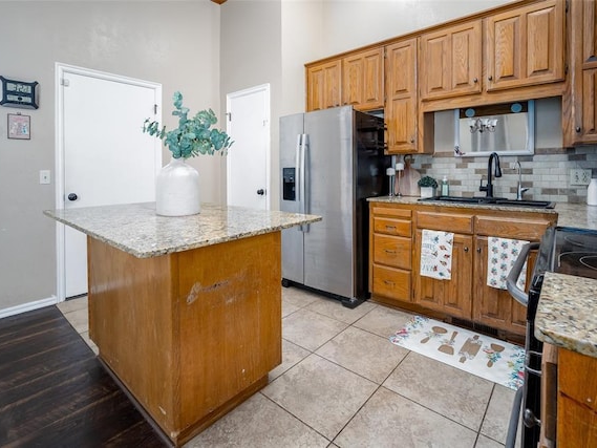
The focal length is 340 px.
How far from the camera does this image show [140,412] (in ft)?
5.50

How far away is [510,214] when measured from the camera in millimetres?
2278

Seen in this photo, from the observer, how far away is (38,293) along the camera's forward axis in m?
2.97

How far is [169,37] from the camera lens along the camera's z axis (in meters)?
3.75

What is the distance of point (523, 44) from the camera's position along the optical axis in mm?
2438

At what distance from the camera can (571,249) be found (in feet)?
3.65

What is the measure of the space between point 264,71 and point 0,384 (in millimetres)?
3409

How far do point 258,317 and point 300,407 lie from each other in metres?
0.50

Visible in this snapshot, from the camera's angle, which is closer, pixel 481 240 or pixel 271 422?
pixel 271 422

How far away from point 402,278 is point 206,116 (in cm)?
198

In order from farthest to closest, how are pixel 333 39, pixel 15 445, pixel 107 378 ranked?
pixel 333 39, pixel 107 378, pixel 15 445

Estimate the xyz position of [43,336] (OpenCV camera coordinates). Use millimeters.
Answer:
(-1856, 817, 2463)

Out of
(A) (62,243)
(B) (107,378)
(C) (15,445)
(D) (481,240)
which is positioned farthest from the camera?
(A) (62,243)

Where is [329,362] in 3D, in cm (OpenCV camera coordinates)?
(20, 86, 213)

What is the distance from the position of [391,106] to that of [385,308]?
5.95ft

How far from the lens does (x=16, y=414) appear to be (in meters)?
1.66

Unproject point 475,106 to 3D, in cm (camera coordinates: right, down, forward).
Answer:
(146, -97, 283)

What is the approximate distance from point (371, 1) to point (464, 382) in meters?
3.60

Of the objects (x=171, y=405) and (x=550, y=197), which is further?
(x=550, y=197)

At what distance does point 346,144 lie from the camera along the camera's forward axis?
2901 mm

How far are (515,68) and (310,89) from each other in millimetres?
1953

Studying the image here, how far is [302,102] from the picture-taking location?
382cm

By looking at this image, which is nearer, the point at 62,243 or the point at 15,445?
the point at 15,445
